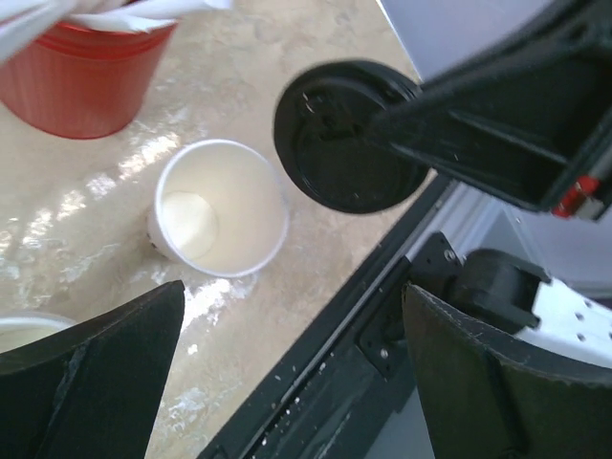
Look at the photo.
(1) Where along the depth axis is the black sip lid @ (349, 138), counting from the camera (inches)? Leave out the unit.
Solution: 7.2
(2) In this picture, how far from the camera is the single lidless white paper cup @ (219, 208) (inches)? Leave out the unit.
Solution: 13.1
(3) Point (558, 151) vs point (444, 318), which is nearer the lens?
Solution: point (444, 318)
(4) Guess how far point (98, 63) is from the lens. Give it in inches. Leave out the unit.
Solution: 7.4
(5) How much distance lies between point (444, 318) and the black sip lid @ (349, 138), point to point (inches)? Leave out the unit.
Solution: 4.1
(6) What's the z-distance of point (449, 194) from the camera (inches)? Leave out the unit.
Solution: 21.5
